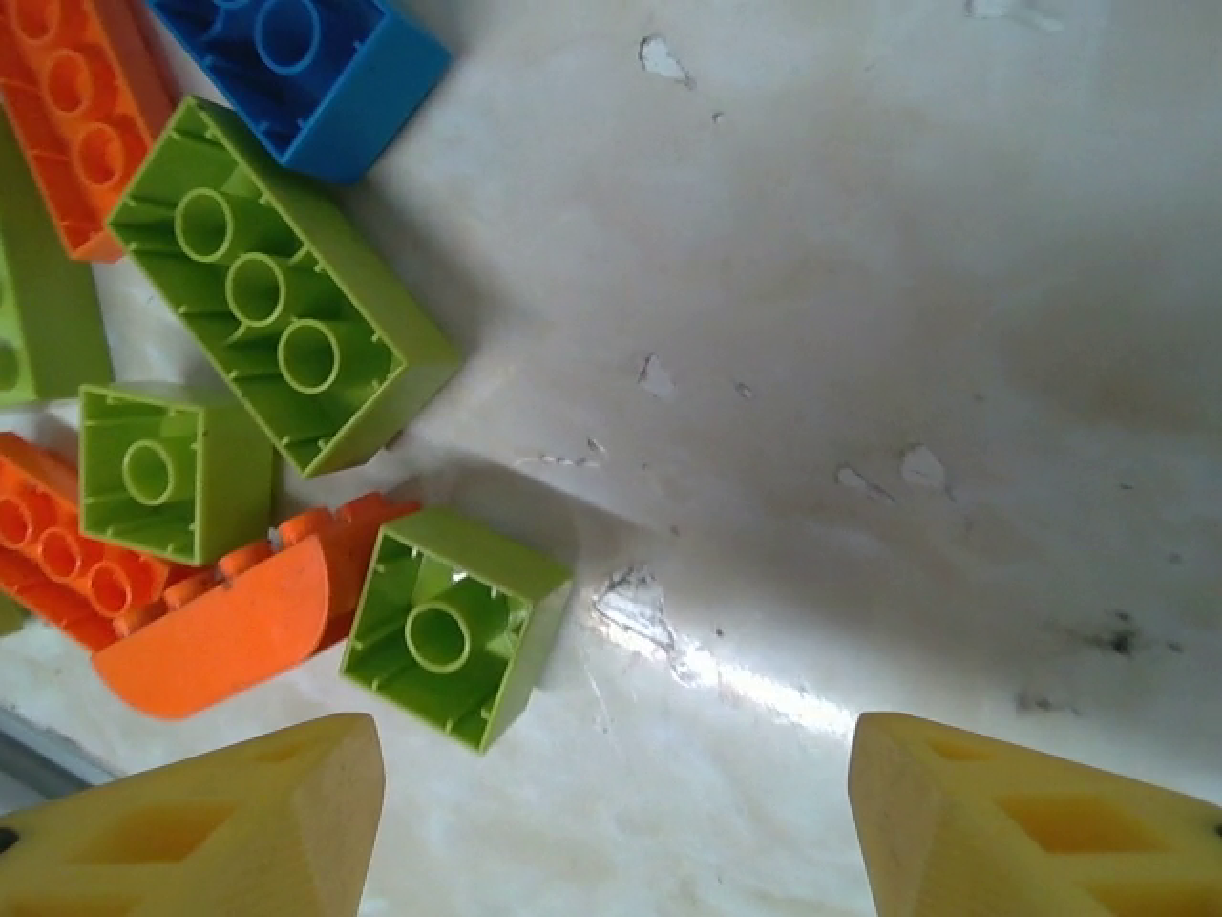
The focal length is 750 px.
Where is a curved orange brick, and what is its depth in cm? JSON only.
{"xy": [231, 629], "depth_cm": 13.3}
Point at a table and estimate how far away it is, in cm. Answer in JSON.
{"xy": [858, 344], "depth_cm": 12.5}
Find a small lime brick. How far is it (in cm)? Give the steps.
Pixel: (455, 625)
Edge pixels: (411, 712), (493, 532)
Size in the image = sqrt((493 - 411)^2 + (712 - 532)^2) = 198 px
True size: about 3.6 cm
Depth = focal length * true size / size in the image = 750 * 3.6 / 198 = 13.6 cm
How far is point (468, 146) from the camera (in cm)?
14.0
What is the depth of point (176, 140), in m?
0.133
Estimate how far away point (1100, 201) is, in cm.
11.1
